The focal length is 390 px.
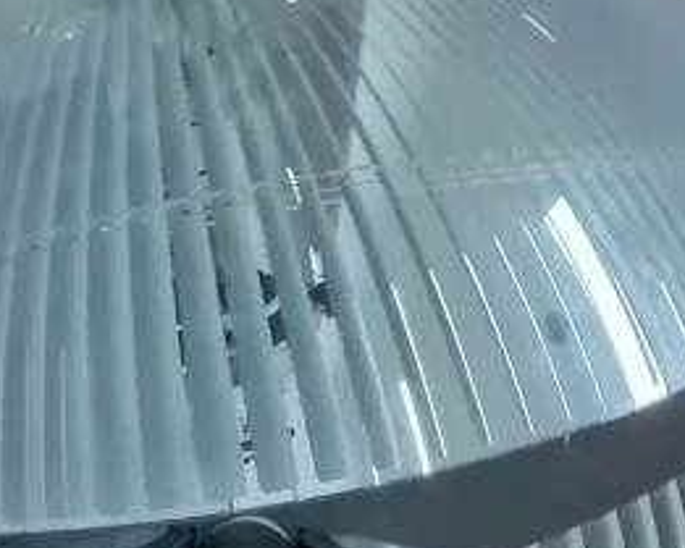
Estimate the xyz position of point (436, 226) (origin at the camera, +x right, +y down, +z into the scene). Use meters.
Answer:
(0.046, -0.023, 0.197)

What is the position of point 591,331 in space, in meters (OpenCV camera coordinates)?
(0.115, 0.023, 0.175)

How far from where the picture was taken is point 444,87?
264mm

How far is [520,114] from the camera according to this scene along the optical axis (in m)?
0.26

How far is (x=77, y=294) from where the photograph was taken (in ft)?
0.52

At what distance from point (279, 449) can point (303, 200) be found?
120mm

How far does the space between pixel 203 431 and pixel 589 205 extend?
0.753 ft

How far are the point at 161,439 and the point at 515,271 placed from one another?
6.74 inches

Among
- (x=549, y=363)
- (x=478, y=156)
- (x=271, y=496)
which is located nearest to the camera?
(x=271, y=496)

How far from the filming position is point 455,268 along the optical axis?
0.606 feet

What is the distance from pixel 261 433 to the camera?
13.4 centimetres

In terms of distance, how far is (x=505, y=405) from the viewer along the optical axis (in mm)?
151

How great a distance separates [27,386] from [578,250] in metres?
0.27

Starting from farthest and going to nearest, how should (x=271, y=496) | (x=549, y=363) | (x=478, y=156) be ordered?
(x=478, y=156), (x=549, y=363), (x=271, y=496)

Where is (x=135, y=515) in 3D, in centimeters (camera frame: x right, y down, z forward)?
(-6.9, 8.4, 10.9)

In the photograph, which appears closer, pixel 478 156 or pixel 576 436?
pixel 576 436

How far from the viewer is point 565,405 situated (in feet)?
0.50

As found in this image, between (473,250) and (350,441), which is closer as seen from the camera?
(350,441)

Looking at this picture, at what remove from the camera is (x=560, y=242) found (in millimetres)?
201

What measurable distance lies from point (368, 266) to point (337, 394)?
61mm

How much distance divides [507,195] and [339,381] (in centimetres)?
13.7

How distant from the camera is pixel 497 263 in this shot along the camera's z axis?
0.620 feet

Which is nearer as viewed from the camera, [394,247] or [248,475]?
[248,475]
